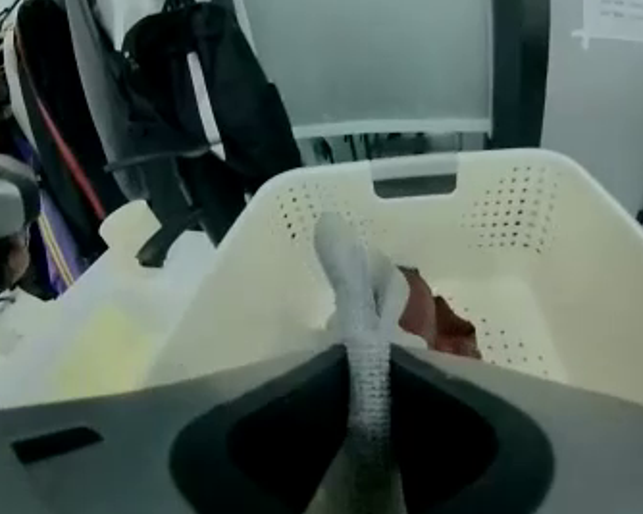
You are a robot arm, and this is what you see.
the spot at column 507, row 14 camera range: 51.8 cm
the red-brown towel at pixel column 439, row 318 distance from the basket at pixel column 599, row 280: 13.5 cm
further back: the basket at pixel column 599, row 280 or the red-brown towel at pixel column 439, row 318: the red-brown towel
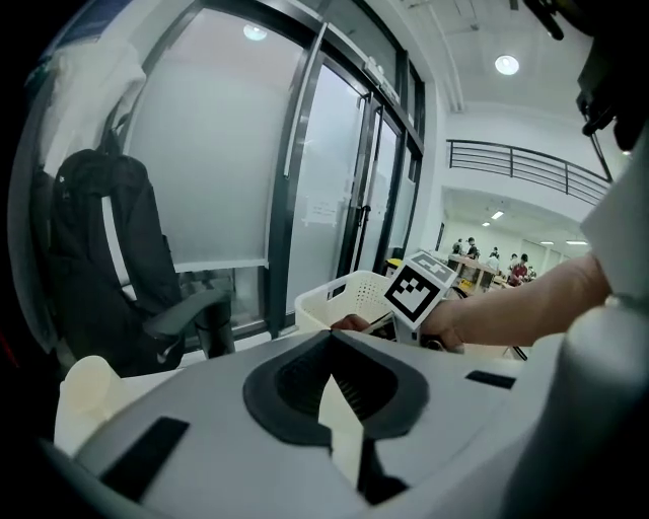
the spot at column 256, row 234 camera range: 94.2 cm
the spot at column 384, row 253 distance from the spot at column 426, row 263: 207.1 cm
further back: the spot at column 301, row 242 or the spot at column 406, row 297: the spot at column 301, row 242
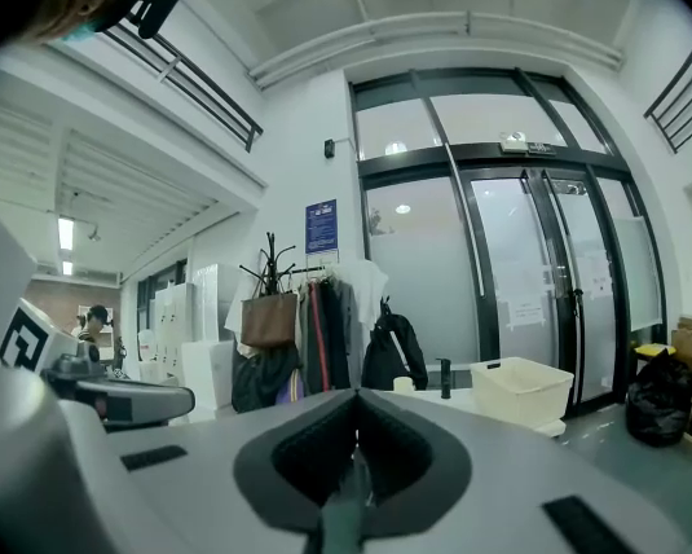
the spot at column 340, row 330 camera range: 110.9 cm
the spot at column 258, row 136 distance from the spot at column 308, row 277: 222.0 cm
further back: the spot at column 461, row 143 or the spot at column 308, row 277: the spot at column 461, row 143
